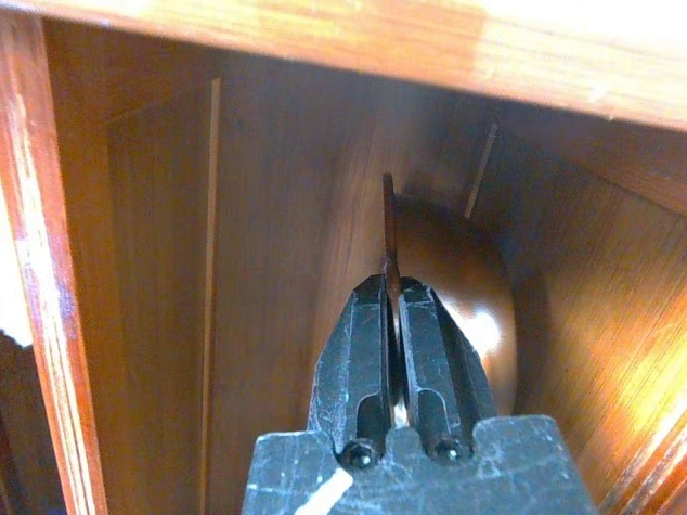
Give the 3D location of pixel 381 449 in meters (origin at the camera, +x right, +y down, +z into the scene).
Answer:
(0.006, 0.030, 0.067)

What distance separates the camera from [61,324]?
110mm

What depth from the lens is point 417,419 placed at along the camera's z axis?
72 mm

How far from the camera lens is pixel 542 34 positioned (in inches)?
2.36

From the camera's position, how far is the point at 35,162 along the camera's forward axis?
8.8cm

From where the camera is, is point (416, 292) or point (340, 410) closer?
point (340, 410)

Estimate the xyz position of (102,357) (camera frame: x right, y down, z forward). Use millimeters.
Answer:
(-71, 30, 125)

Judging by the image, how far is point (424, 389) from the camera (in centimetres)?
7.3

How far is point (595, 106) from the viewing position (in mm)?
65

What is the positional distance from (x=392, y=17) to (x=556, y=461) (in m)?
0.067

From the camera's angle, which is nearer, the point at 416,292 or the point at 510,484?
the point at 510,484

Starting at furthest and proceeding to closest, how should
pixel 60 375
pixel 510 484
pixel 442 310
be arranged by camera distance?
pixel 60 375 → pixel 442 310 → pixel 510 484

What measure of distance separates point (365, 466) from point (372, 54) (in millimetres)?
60

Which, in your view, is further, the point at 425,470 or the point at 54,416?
the point at 54,416

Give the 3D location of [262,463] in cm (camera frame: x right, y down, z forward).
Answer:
(-1.2, 3.1, 6.3)

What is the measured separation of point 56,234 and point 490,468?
10.1 cm

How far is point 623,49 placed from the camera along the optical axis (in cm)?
6.1

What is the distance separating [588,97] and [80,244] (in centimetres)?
11.1

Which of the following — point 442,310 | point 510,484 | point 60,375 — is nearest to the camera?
point 510,484

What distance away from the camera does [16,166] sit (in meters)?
0.089

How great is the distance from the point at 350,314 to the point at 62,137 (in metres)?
0.072

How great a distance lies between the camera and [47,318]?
0.109 meters
